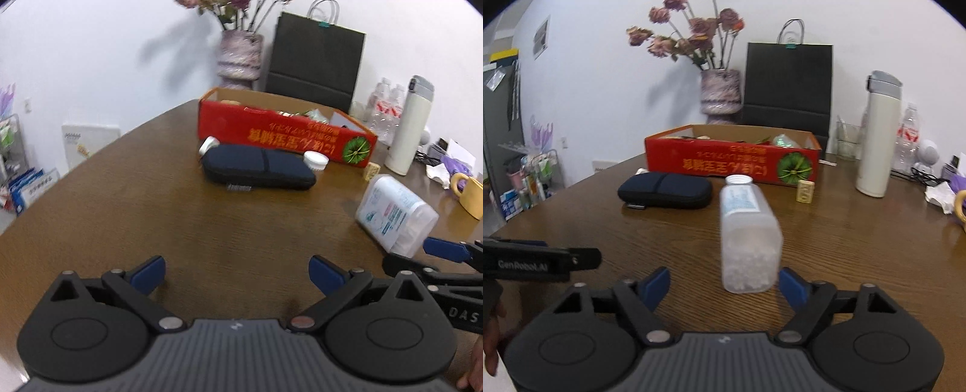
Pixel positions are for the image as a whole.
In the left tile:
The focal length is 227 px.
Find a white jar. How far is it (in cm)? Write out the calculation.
Location: (316, 160)
Opposite edges: (303, 154), (326, 167)
Size in the image = sqrt((326 - 303)^2 + (167 - 154)^2) = 26 px
Actual size: about 4.1 cm
Distance from the camera = focal length * actual size / size in the image = 227 * 4.1 / 26 = 35.8 cm
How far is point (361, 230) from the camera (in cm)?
23.0
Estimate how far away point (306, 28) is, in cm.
46.6
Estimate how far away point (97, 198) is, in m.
0.214
